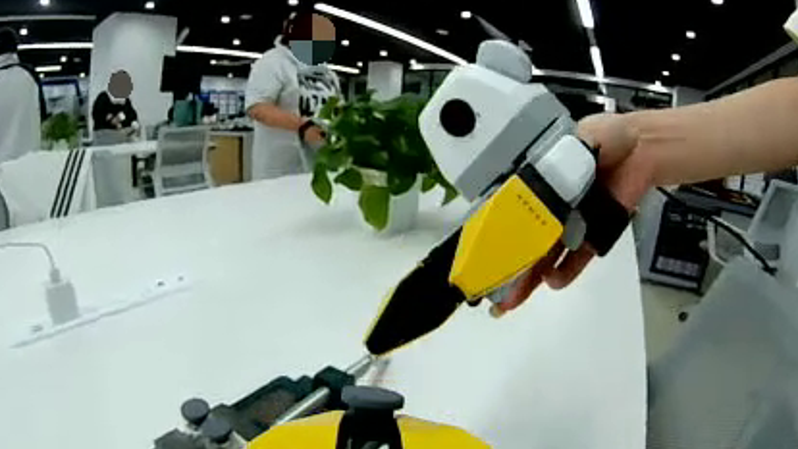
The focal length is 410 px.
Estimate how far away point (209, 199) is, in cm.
112.6
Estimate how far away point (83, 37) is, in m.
4.253
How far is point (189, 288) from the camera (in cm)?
53.6
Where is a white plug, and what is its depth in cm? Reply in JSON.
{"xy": [62, 295], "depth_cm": 39.5}
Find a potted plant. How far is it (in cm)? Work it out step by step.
Pixel: (374, 155)
Edges: (382, 229), (388, 100)
Apparent size = sqrt((388 - 382)**2 + (229 - 100)**2) = 129 px
Physical size ~ 25.9 cm
Depth = focal length * physical size / apparent size = 410 * 25.9 / 129 = 82.3 cm
